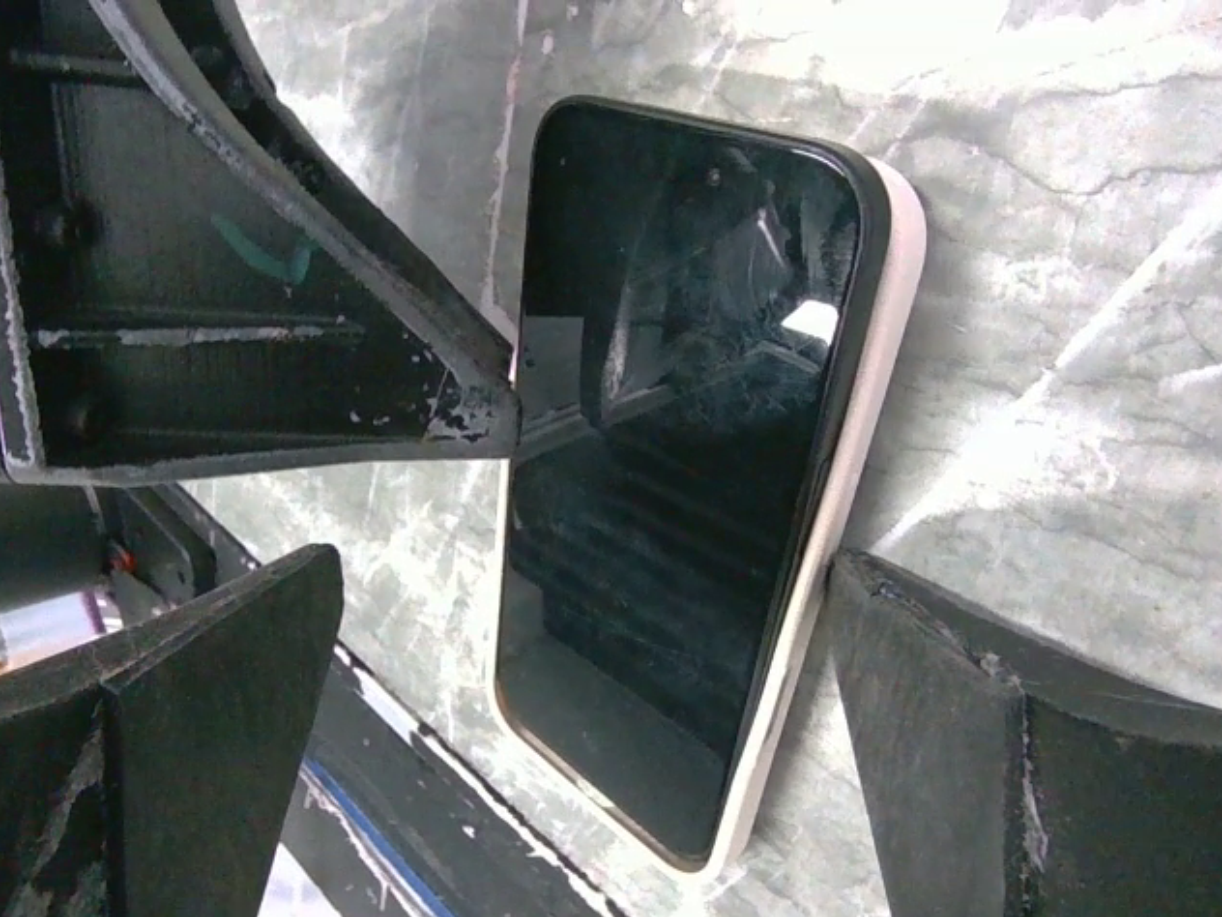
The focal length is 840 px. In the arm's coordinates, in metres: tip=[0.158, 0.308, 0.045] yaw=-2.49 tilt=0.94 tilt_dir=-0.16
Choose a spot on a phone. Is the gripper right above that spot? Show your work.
Phone: pixel (724, 260)
Spot straight below the gripper: (648, 542)
Offset right in the image ≈ 0.019 m
Offset up in the image ≈ 0.052 m
Image right, in the arm's axes = (cos(yaw), sin(yaw)) = (cos(-2.49), sin(-2.49)) = (-0.795, -0.606)
Image up, in the arm's axes = (-sin(yaw), cos(yaw)) = (0.606, -0.795)
Move = offset right · image right + offset up · image up = 0.019 · (-0.795, -0.606) + 0.052 · (0.606, -0.795) = (0.016, -0.053) m
New position = tip + move = (0.158, 0.308) + (0.016, -0.053) = (0.174, 0.255) m
Distance to move = √(0.016² + (-0.053)²) = 0.055 m
Lined up (within 0.02 m)? 0.055 ≥ 0.02, so no
